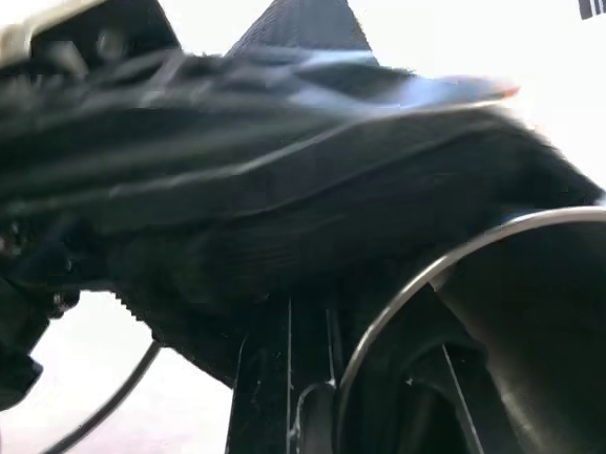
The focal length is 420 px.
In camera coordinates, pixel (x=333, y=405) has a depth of 5.6 cm.
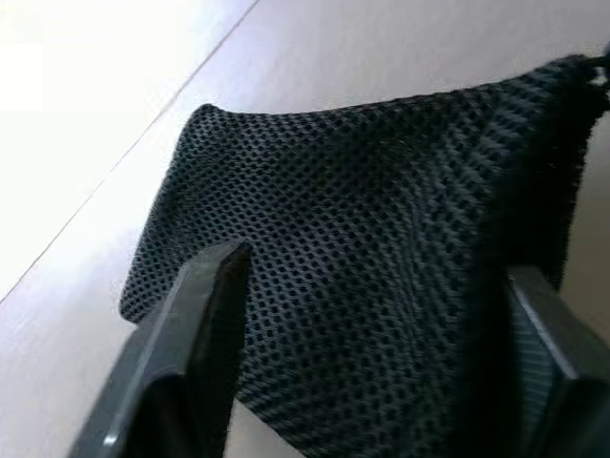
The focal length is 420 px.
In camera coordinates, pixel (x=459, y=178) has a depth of 9.0 cm.
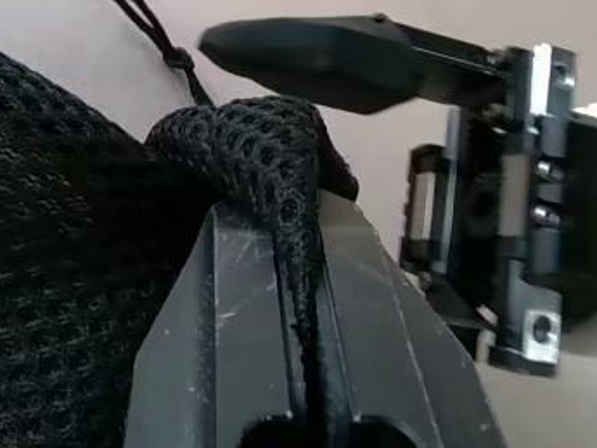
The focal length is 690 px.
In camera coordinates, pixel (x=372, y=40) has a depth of 15.1 cm.
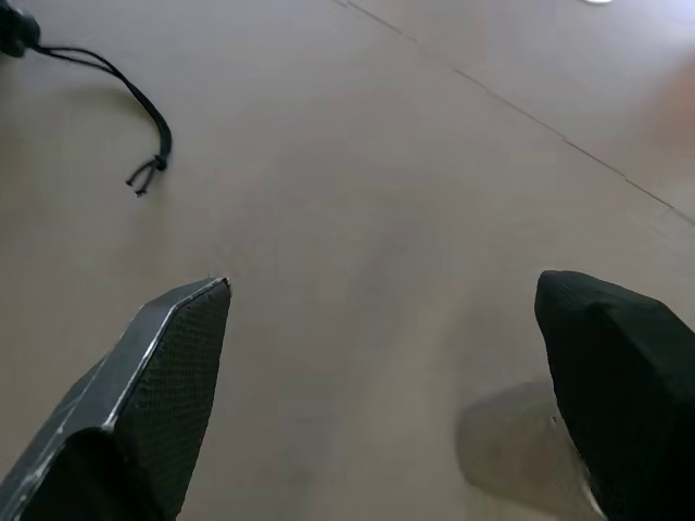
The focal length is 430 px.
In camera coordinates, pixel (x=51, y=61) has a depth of 20.7 cm.
